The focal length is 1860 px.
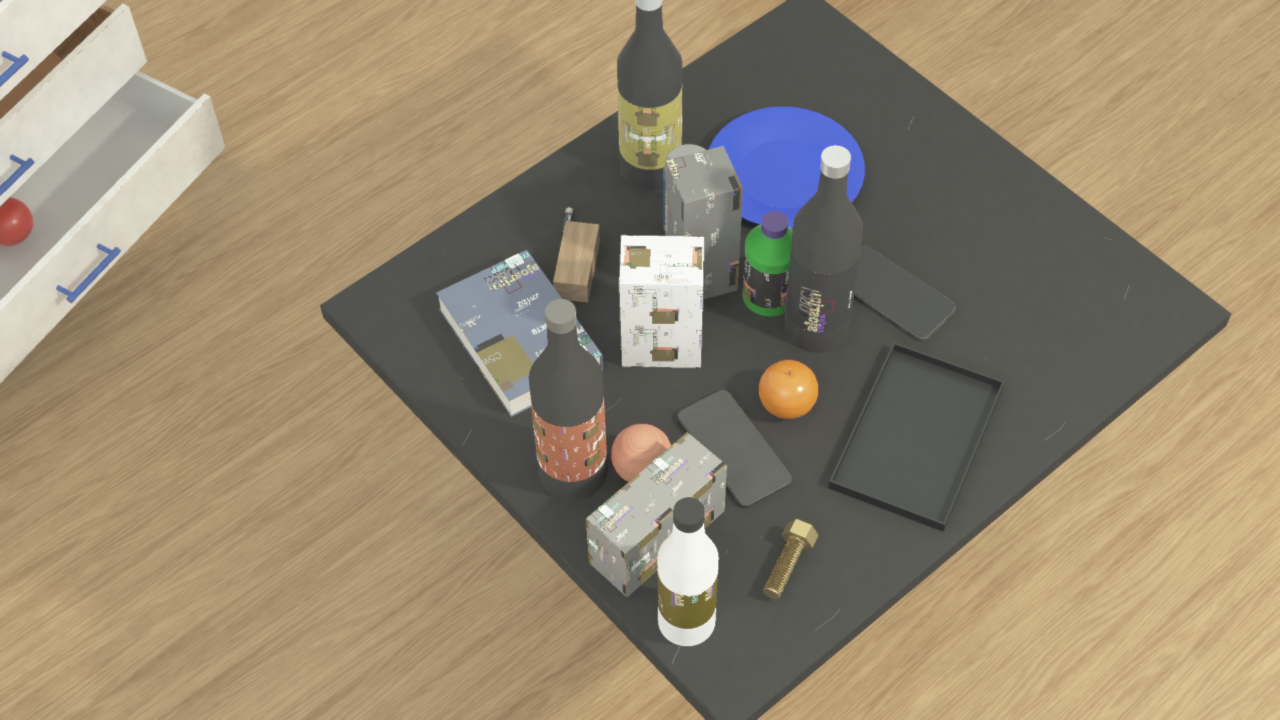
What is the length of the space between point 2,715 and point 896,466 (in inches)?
51.90

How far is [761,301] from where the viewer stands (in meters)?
2.156

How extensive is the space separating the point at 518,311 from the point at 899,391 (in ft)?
1.459

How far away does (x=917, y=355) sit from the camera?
83.94 inches

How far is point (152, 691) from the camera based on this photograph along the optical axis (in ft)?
8.458

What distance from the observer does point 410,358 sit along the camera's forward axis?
2.149 m

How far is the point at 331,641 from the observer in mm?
2618

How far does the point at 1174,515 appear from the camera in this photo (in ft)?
8.911

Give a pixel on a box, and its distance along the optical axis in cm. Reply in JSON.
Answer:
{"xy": [707, 213], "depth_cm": 205.9}

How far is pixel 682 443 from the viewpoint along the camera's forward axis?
1.965m

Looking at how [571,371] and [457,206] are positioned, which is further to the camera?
[457,206]

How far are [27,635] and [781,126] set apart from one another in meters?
1.280

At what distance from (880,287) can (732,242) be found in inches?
7.76

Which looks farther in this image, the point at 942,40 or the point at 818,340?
the point at 942,40

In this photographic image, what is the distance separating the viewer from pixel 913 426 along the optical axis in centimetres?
208.5

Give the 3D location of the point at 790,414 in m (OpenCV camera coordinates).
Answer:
(0.167, 0.060, 2.064)

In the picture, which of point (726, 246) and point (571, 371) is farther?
point (726, 246)

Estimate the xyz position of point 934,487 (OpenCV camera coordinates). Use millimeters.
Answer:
(323, 140, 2040)

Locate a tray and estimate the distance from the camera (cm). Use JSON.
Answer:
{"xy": [917, 436], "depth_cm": 207.8}
